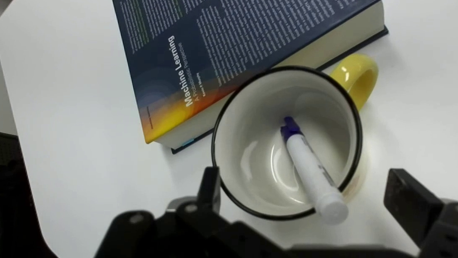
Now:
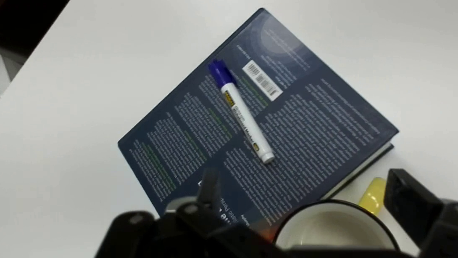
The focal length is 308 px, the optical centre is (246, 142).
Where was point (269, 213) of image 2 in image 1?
[222, 73]
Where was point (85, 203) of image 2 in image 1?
[84, 60]
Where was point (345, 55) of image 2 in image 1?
out of view
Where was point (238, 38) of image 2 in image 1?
out of view
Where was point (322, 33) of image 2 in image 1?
out of view
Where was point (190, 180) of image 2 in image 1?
[162, 35]
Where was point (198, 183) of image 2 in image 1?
[169, 39]
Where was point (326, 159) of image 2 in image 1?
[296, 22]
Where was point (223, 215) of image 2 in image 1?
[181, 71]
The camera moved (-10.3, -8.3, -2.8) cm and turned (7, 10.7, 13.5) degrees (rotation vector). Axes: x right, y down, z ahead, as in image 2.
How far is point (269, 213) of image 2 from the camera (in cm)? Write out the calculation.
In image 1: (222, 73)
Lens distortion: small
Corrected for the turn = (222, 73) rotated by (-7, -10.7, -13.5) degrees = (153, 124)
Shift in x = 153 - 269 = -116 px
Pixels from centre = 153 - 246 = -93 px
Depth = (focal length * move right - pixels from centre * move ahead) / shift = (308 * (-10.3) - (-93) * (-2.8)) / (-116) = (-3172.4 - 260.4) / (-116) = -3432.8 / (-116) = 29.6 cm
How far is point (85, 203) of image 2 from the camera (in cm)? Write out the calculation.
In image 1: (84, 60)
Lens distortion: small
Corrected for the turn = (84, 60) rotated by (-7, -10.7, -13.5) degrees = (-7, 142)
Shift in x = -7 - 85 = -92 px
Pixels from centre = -7 - 246 = -253 px
Depth = (focal length * move right - pixels from centre * move ahead) / shift = (308 * (-10.3) - (-253) * (-2.8)) / (-92) = (-3172.4 - 708.4) / (-92) = -3880.8 / (-92) = 42.2 cm
